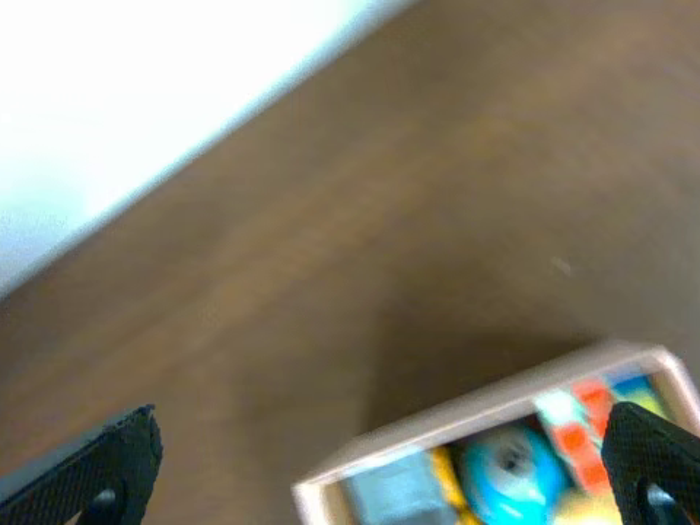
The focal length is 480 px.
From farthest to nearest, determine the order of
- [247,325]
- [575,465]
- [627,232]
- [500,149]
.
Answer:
1. [247,325]
2. [500,149]
3. [627,232]
4. [575,465]

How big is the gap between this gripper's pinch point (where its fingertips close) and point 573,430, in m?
0.188

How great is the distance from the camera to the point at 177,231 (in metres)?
0.404

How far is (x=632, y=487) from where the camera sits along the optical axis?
0.268ft

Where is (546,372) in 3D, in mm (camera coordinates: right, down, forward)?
(120, 67, 280)

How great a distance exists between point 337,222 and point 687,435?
300 millimetres

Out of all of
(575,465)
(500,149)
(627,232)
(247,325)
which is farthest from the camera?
(247,325)

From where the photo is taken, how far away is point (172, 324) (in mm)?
394

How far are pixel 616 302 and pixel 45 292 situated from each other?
46.4cm

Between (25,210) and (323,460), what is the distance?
0.971ft

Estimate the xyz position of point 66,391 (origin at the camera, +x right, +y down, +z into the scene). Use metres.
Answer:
(-0.240, 0.110, 0.418)

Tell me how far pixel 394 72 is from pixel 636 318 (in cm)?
24.5

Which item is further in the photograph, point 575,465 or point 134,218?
point 134,218

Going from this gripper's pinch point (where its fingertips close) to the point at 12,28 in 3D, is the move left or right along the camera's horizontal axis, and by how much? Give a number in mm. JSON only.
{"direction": "left", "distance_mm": 185}

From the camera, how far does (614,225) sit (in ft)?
0.967

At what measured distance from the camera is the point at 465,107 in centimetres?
33.8

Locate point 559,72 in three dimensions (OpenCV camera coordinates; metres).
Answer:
(0.147, -0.133, 0.320)

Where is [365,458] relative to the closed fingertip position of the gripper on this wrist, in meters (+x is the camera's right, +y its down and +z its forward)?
(0.001, 0.062, 0.137)

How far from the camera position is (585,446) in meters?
0.234

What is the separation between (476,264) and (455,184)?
2.34 inches

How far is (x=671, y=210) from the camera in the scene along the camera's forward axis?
0.285 metres

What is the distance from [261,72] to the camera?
1.246ft

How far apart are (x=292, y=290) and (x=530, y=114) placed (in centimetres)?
21.4

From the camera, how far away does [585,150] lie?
307mm

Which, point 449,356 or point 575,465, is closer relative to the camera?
point 575,465

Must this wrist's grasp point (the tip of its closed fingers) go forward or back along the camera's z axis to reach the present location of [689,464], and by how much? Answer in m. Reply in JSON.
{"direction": "back", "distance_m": 0.029}
